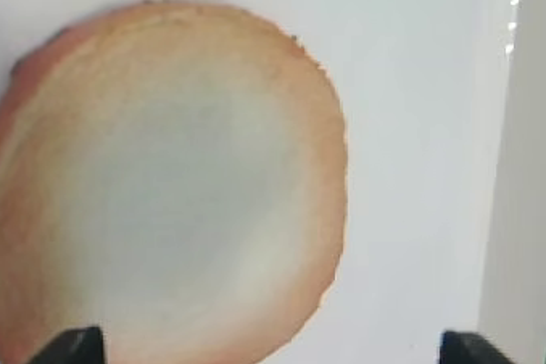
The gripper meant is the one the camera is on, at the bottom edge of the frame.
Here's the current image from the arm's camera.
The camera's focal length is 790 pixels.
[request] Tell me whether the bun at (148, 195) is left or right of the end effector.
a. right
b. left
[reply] b. left
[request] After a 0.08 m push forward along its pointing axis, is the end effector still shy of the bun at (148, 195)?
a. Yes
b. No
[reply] b. No
